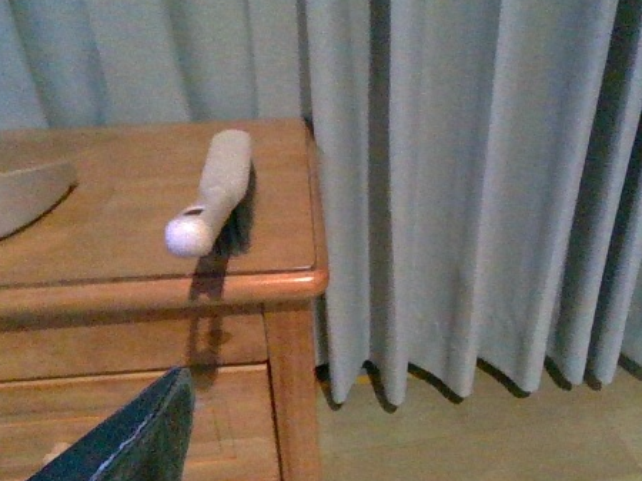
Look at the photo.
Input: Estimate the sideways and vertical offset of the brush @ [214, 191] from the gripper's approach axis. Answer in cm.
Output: left by 12.0 and down by 8.6
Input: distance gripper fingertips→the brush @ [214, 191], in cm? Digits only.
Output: 32.5
